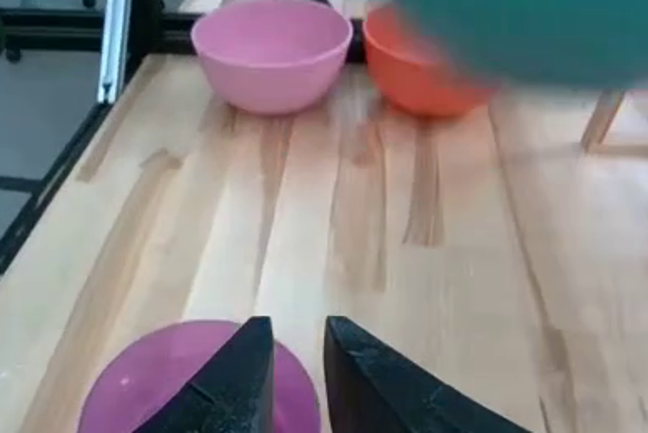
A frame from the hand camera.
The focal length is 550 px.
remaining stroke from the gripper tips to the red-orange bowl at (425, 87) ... 399 mm
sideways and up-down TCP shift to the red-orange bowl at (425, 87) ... right: 136 mm, then up: 24 mm
